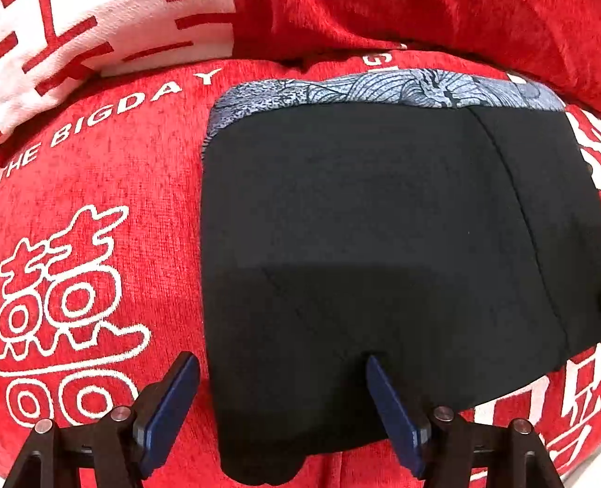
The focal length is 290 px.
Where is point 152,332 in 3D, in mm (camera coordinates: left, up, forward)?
(95, -55, 162)

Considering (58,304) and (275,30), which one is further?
(275,30)

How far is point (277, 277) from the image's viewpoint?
12.3 cm

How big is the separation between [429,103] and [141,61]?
28.6cm

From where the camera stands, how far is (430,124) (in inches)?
5.61

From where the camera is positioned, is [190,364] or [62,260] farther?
[62,260]

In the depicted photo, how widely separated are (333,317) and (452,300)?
56 millimetres

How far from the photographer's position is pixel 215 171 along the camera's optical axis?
14.2cm

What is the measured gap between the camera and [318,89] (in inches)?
5.52

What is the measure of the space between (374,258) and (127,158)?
0.683ft

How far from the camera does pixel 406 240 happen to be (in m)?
0.124

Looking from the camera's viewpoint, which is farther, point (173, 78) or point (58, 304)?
point (173, 78)

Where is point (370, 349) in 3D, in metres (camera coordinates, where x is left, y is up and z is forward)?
(-0.030, -0.043, 0.113)

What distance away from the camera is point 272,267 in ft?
0.407

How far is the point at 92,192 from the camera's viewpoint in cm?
19.1

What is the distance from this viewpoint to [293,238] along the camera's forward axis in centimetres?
12.6

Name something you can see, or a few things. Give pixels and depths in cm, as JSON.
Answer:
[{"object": "red blanket", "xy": [93, 195], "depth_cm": 19.1}]

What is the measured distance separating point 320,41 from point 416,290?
0.868ft
